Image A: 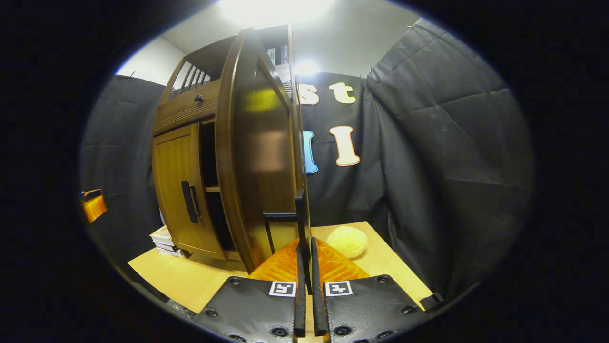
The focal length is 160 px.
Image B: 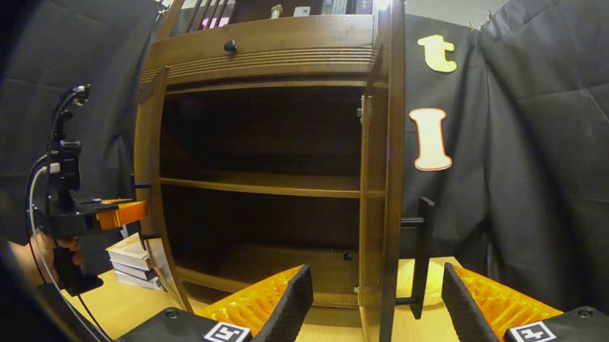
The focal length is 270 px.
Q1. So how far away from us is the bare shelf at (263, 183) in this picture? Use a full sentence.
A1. Along the camera's viewing axis, the bare shelf at (263, 183) is 509 millimeters out.

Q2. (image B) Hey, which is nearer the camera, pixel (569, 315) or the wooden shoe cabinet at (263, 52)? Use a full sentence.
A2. Between pixel (569, 315) and the wooden shoe cabinet at (263, 52), the one more in the foreground is pixel (569, 315).

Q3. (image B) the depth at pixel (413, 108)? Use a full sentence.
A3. The camera is separated from pixel (413, 108) by 1070 millimeters.

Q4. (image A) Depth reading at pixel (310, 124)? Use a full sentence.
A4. Looking through the camera, pixel (310, 124) is about 1025 millimeters away.

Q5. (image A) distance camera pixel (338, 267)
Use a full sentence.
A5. Pixel (338, 267) has a depth from the camera of 84 millimeters.

